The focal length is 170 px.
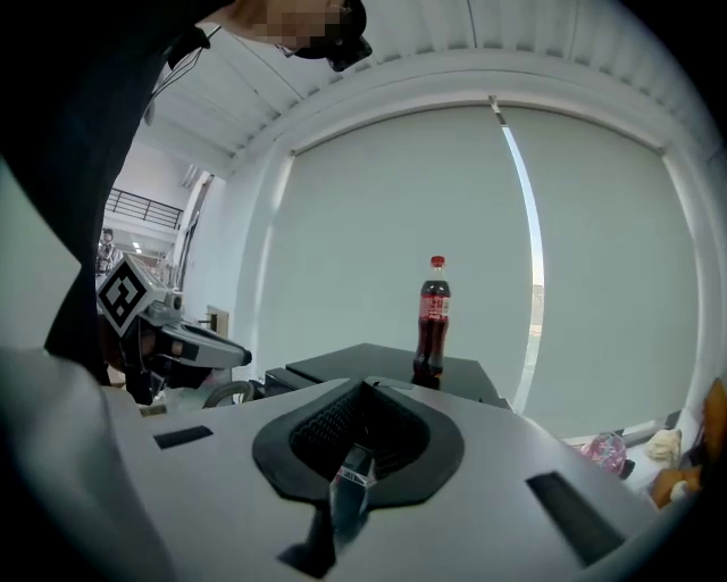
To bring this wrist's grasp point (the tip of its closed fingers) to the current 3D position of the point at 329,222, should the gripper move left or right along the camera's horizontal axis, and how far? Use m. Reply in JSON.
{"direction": "left", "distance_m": 0.207}

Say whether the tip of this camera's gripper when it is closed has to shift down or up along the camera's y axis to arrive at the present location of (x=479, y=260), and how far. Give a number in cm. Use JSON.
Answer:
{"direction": "up", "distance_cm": 19.4}

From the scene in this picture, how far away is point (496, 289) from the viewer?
1.972 ft

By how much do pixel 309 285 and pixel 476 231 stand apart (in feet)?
3.085

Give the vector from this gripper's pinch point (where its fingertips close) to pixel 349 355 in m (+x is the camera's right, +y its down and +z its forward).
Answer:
(-0.031, 0.103, 0.316)

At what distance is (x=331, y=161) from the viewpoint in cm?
108.4

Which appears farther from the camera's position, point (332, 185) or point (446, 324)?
point (332, 185)

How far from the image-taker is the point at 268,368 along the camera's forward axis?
45.16 inches

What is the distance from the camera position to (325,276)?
98.1 centimetres

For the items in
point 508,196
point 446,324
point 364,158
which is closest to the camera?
point 446,324

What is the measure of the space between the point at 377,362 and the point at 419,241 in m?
0.597

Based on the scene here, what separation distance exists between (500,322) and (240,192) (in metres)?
2.244

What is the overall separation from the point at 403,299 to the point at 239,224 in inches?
57.40

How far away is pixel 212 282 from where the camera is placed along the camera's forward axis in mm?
1363

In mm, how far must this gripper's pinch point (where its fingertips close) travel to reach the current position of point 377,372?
242

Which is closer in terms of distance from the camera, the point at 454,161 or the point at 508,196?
the point at 508,196

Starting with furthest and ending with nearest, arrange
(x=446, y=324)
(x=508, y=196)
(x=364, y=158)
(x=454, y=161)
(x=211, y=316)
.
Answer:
(x=211, y=316) → (x=364, y=158) → (x=454, y=161) → (x=508, y=196) → (x=446, y=324)

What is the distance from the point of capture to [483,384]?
264 millimetres

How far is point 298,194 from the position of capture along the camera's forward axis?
1.196 m

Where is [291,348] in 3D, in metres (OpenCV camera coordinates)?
(-0.482, 0.359, 1.056)

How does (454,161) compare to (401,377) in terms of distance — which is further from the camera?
(454,161)

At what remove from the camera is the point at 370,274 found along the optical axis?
856mm

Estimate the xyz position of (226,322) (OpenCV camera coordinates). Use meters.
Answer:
(-1.053, 0.215, 1.099)

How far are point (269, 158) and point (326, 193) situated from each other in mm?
774

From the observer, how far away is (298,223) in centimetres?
114.7

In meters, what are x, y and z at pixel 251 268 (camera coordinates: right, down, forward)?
(-0.864, -0.194, 1.171)

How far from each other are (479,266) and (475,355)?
1.215 feet
